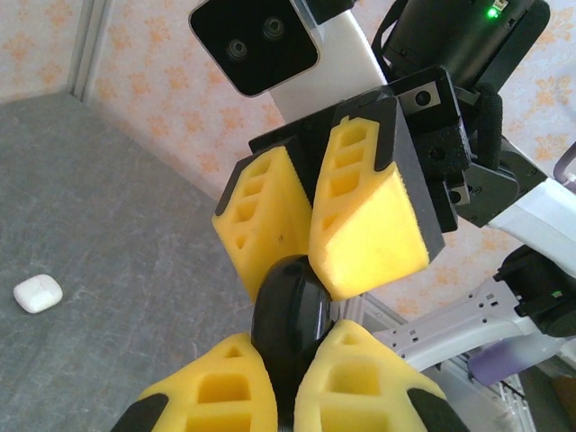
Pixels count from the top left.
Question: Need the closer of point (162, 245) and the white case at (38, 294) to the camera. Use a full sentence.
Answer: Between point (162, 245) and the white case at (38, 294), the lens is nearest to the white case at (38, 294).

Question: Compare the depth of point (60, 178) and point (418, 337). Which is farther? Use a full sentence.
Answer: Between point (60, 178) and point (418, 337), the greater distance from the camera belongs to point (60, 178).

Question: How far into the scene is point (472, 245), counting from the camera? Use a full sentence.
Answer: Seen from the camera, point (472, 245) lies at a depth of 70.7 cm.

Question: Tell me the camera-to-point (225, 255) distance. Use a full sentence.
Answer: In this image, the depth of point (225, 255) is roughly 68.2 cm.

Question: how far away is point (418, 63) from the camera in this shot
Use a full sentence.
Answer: Relative to the camera, point (418, 63) sits at a depth of 19.1 cm.

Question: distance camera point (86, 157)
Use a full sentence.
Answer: The z-distance from the camera to point (86, 157) is 66.3 cm.

